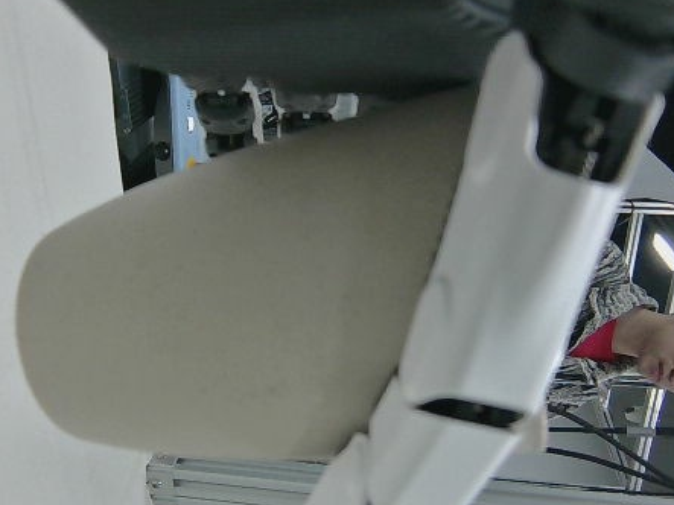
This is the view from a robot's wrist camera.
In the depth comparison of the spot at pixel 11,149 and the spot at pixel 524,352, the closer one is the spot at pixel 524,352.
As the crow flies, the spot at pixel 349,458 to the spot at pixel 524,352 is 40 mm.
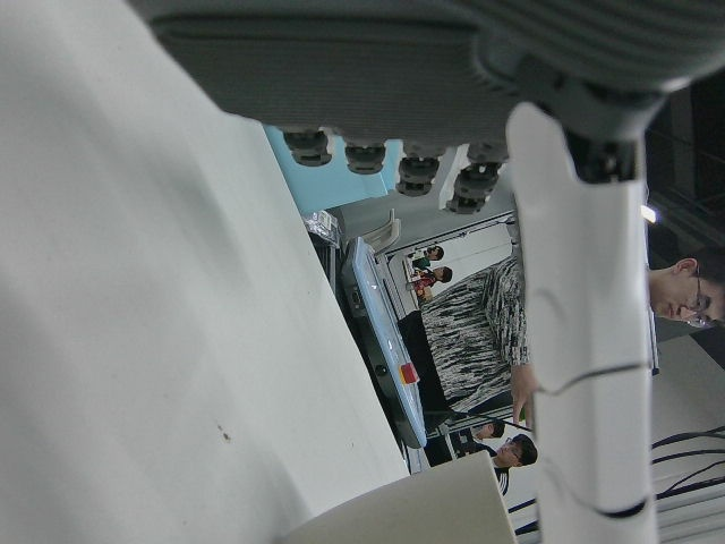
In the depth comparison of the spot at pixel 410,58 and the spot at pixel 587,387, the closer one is the spot at pixel 410,58.
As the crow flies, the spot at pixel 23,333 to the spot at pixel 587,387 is 141 mm.
